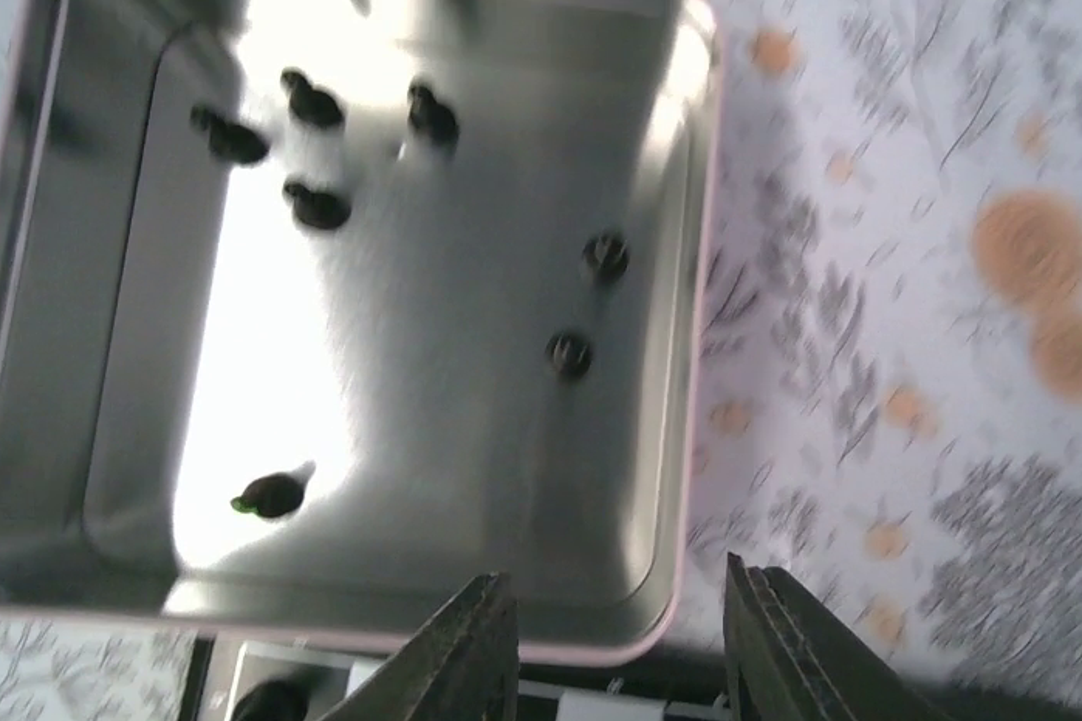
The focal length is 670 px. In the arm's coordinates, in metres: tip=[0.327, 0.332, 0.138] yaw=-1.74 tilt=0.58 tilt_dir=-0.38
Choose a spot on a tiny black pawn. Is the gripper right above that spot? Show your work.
Tiny black pawn: pixel (315, 104)
Where the gripper would land: (589, 520)
Gap right in the image ≈ -0.089 m
Gap up in the image ≈ 0.134 m
Image right, in the arm's axes = (cos(yaw), sin(yaw)) = (cos(-1.74), sin(-1.74)) = (-0.168, -0.986)
Image up, in the arm's axes = (-sin(yaw), cos(yaw)) = (0.986, -0.168)
Move = gap right × image right + gap up × image up = -0.089 × (-0.168, -0.986) + 0.134 × (0.986, -0.168) = (0.147, 0.065) m
Target = tip + move = (0.327, 0.332) + (0.147, 0.065) = (0.474, 0.397) m
Length of the move = √(0.147² + 0.065²) = 0.161 m
Lined up (within 0.02 m)? 0.161 ≥ 0.02, so no
